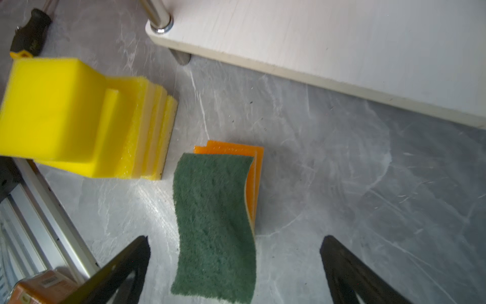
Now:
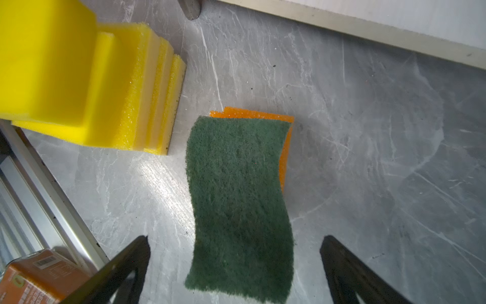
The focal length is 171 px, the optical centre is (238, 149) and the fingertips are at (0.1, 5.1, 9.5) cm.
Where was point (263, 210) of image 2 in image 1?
[232, 226]
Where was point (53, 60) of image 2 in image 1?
[73, 116]
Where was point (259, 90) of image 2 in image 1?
[239, 123]
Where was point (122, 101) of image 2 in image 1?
[123, 139]
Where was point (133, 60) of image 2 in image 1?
[133, 106]
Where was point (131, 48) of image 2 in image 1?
[132, 97]
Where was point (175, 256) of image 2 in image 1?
[167, 272]
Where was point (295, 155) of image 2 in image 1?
[270, 178]
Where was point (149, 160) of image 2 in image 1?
[145, 185]
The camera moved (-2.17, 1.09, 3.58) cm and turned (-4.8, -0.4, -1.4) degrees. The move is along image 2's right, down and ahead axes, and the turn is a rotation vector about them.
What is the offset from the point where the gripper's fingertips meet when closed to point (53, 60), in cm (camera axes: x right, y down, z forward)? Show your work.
Match in image 1: (73, 116)
Lens distortion: small, but non-square pixels can throw off triangulation
Estimated depth ~ 11.0 cm
Right of the camera ~ -12.0 cm
Down from the camera ~ -5.3 cm
From the fingertips = (right, down, depth) - fingertips = (-12.0, -5.3, 11.0) - (0.1, 5.1, 9.5) = (-12.1, -10.4, 1.5) cm
If I closed now, would that point be between the fingertips? no
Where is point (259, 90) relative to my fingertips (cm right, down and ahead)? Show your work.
Match in image 1: (239, 123)
Lens distortion: small
With the camera's turn undone = (239, 123) rotated by (4.8, 0.4, 1.4) degrees = (241, 108)
Shift in x = 241 - 259 = -18 px
Pixels from centre = 241 - 238 = 3 px
Depth = (focal length * move right - pixels from centre * move ahead) / shift = (171 * (-2.17) - 3 * 3.58) / (-18) = (-371.07 - 10.74) / (-18) = -381.81 / (-18) = 21.2 cm
Right of the camera ~ 2.6 cm
Down from the camera ~ -6.8 cm
From the fingertips = (right, down, depth) - fingertips = (2.6, -6.8, 21.2) - (0.1, 5.1, 9.5) = (2.5, -11.9, 11.7) cm
If I closed now, would that point be between the fingertips? no
